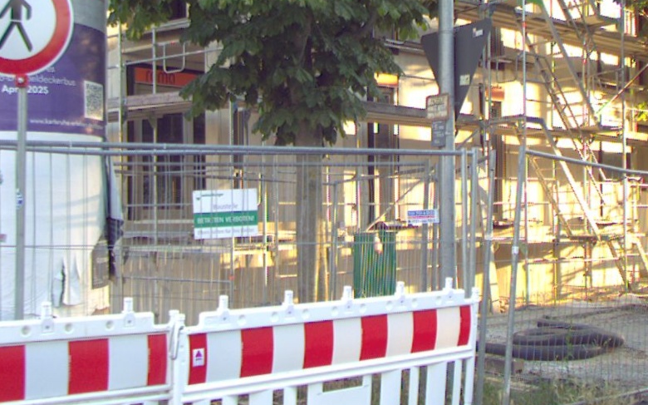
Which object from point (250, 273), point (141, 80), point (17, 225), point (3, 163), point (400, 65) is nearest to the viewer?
point (3, 163)

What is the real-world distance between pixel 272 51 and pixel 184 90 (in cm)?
85

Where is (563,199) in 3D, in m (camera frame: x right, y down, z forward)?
(5.17, -0.06, 18.11)

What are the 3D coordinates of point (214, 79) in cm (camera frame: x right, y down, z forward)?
(-97, -104, 723)

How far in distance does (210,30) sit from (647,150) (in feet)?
60.7

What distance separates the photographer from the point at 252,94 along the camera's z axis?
25.1ft

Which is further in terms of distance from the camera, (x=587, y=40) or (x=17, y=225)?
(x=587, y=40)

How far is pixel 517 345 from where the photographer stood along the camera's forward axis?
952cm

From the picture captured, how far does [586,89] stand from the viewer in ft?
61.2

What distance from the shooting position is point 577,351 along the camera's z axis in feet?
31.4

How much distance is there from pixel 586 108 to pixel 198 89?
1335 cm

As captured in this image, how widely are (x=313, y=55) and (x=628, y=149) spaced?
45.5 feet

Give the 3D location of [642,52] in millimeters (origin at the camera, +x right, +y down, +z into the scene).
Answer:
(7388, -3337, 19646)

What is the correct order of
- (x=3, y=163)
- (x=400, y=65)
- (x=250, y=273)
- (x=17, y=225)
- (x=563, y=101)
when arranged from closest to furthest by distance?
(x=3, y=163)
(x=17, y=225)
(x=400, y=65)
(x=250, y=273)
(x=563, y=101)

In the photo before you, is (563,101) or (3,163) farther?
(563,101)

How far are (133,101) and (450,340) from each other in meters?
5.56

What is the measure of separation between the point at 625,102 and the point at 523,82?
377cm

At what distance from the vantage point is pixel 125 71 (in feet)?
44.8

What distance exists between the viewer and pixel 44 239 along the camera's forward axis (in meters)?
5.51

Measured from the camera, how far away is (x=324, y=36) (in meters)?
7.38

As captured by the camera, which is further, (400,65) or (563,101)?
(563,101)

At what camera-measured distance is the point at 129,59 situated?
1183 cm

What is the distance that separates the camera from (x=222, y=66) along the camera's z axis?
7.01 m
